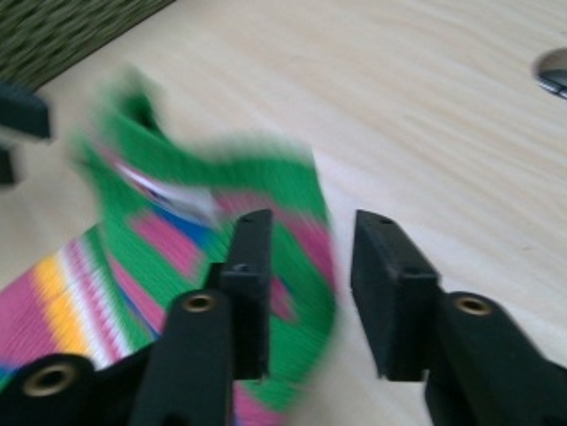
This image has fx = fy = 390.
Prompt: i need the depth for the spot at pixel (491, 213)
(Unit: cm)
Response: 20.1 centimetres

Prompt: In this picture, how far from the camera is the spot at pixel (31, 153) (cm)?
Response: 27.9 centimetres

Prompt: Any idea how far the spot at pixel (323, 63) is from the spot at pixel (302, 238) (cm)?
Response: 14.2 centimetres

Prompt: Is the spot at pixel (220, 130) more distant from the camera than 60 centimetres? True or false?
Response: False

